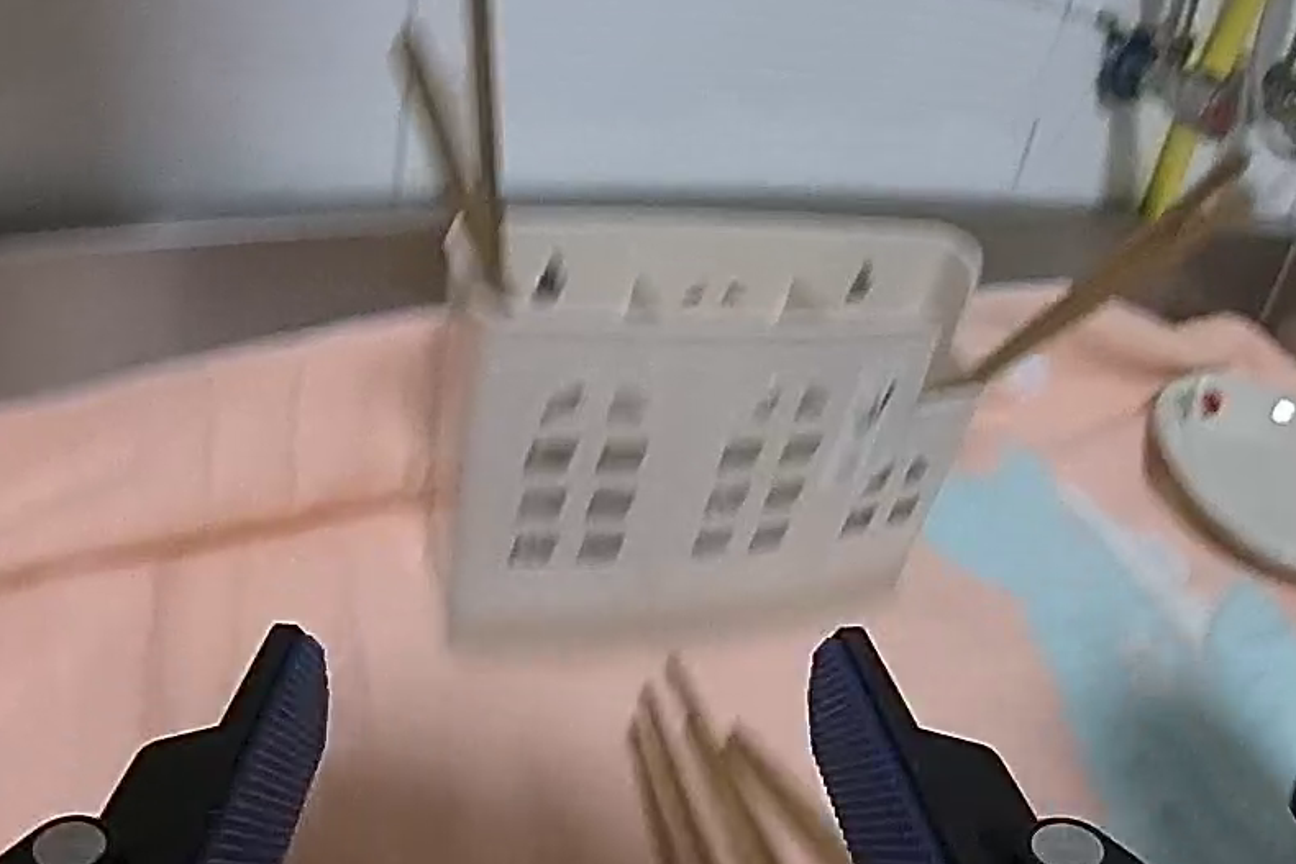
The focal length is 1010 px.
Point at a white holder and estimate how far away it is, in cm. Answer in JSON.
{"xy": [699, 440], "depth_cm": 30.9}
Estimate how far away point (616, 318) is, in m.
0.277
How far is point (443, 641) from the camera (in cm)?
35.2
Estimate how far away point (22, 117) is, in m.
0.321
